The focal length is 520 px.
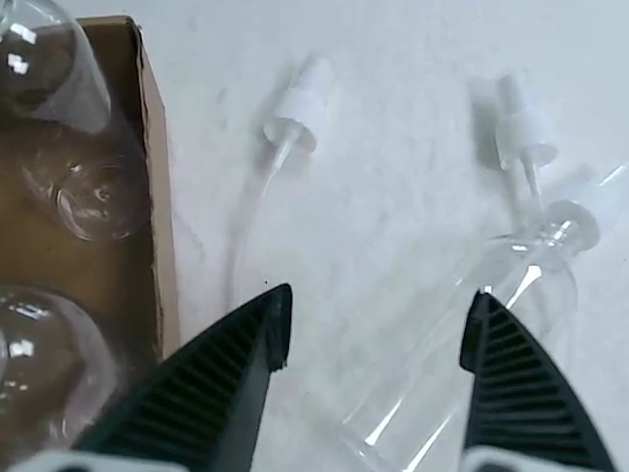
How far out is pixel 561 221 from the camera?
0.728ft

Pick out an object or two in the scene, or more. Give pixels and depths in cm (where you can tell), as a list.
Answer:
- cardboard box (155,178): 18.4 cm
- bare clear bottle (437,392)

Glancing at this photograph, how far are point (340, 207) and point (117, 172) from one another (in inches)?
3.67

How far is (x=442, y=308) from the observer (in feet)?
0.709

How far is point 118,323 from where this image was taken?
0.673 feet

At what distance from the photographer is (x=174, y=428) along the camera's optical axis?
0.088m

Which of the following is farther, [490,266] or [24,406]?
[490,266]

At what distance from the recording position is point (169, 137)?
24.6 cm

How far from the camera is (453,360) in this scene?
207mm

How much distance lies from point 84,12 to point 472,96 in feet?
0.666

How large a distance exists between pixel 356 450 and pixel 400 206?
10.5 centimetres

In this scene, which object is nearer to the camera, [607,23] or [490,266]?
[490,266]

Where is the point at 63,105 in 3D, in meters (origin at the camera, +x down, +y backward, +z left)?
(-0.036, -0.147, 0.069)

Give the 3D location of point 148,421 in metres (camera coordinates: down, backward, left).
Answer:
(0.031, -0.088, 0.028)

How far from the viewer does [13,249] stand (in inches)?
8.46

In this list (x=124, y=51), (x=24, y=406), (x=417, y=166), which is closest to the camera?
(x=24, y=406)

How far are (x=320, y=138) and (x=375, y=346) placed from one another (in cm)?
10.2

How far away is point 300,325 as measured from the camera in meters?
0.211
